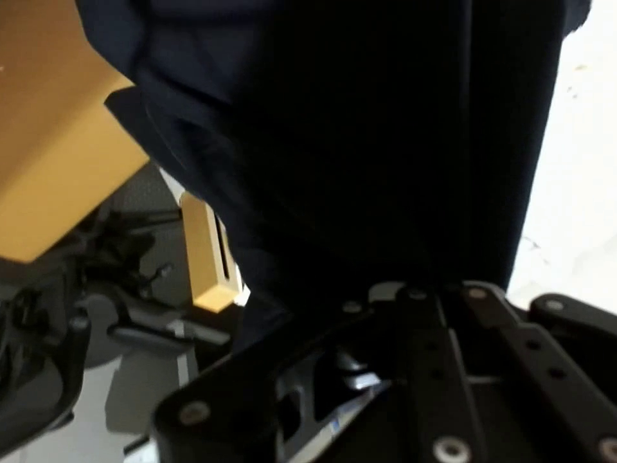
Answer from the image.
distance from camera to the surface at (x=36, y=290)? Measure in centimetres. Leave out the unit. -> 162.7
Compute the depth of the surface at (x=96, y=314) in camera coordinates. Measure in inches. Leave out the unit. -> 59.0
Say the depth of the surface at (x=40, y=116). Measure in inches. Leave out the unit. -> 29.8
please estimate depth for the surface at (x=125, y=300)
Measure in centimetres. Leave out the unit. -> 152.5
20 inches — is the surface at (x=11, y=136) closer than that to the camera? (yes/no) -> no
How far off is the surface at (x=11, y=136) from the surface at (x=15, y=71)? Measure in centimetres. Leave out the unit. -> 10.2
